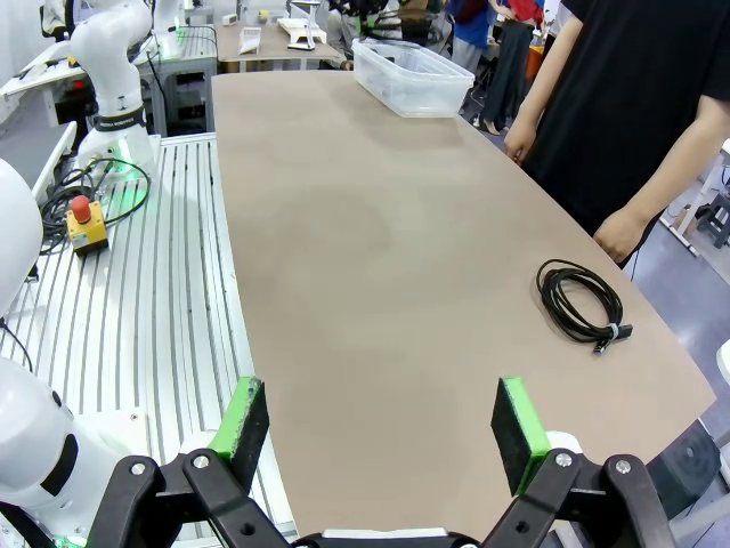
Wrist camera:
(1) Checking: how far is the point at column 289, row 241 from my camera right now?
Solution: 539 millimeters
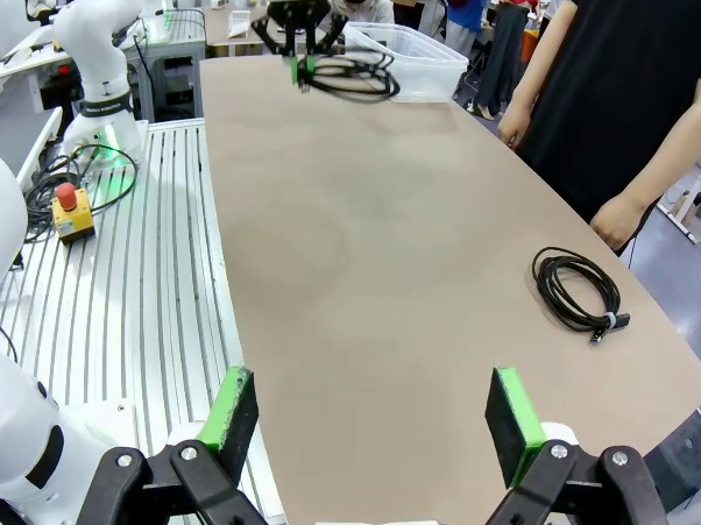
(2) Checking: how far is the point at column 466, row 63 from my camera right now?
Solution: 874 millimeters
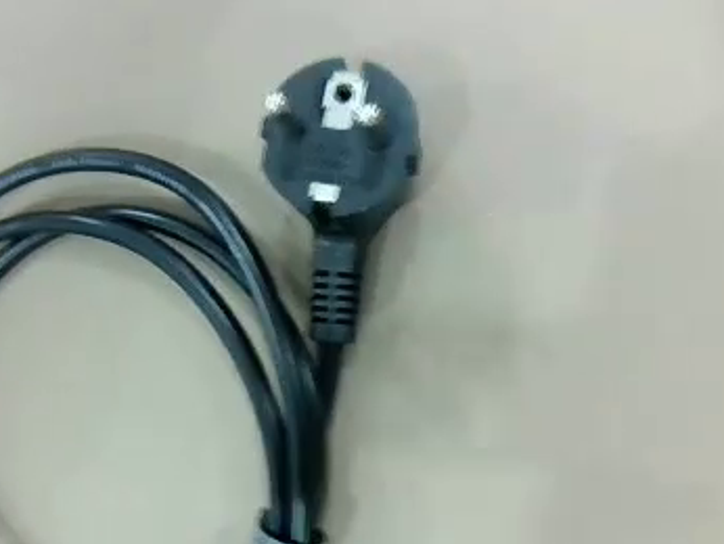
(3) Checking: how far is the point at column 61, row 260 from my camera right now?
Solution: 216 millimeters
